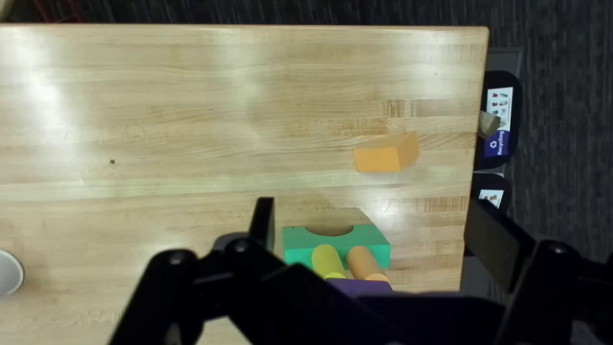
### Is the orange triangular block @ (x=384, y=155) skinnier than 10 cm? Format: JSON
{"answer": true}

### Is the green block @ (x=300, y=241) located up or down from the orange triangular block @ (x=384, y=155), as seen in the picture? Format: JSON
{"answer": "down"}

